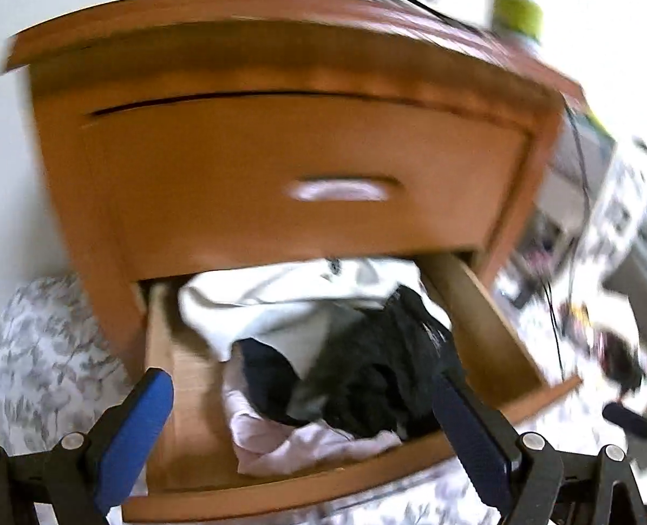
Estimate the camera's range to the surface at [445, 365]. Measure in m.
0.246
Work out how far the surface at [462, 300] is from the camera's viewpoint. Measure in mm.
386
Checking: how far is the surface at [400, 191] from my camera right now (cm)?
27.4
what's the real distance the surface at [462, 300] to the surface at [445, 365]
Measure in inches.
6.4
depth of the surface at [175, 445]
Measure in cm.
23.7
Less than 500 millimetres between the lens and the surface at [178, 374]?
yes
